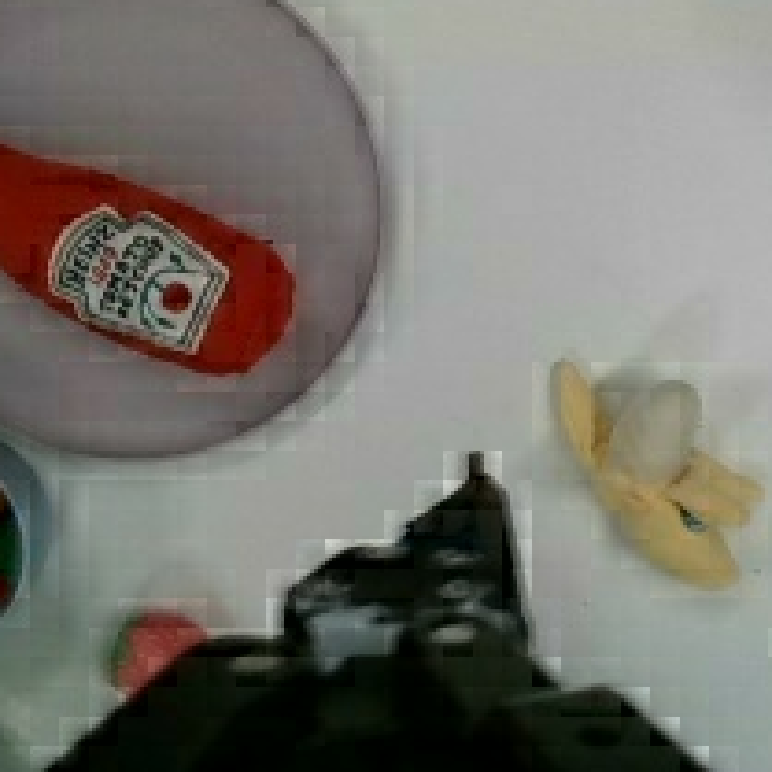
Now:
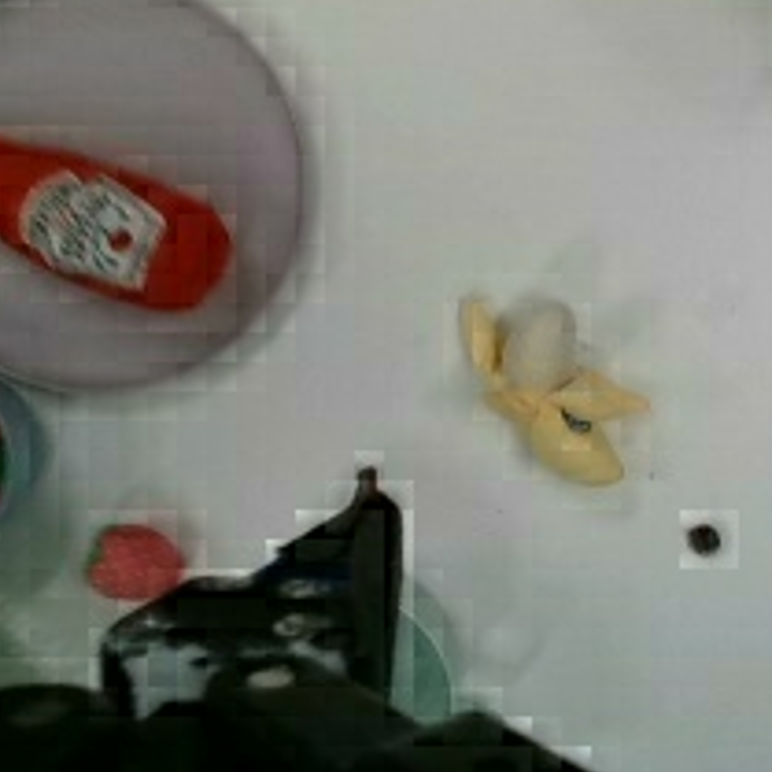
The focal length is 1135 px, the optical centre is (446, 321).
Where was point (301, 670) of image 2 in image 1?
on the gripper
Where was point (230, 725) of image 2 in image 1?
on the gripper
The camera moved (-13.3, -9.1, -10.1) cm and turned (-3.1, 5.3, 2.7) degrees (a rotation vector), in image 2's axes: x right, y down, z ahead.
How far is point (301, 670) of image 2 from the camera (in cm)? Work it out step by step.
Same point in image 1: it moves with the camera, so can't triangulate
Depth ≈ 10.3 cm
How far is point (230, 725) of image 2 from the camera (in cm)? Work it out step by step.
Same point in image 1: it moves with the camera, so can't triangulate
Depth ≈ 9.8 cm
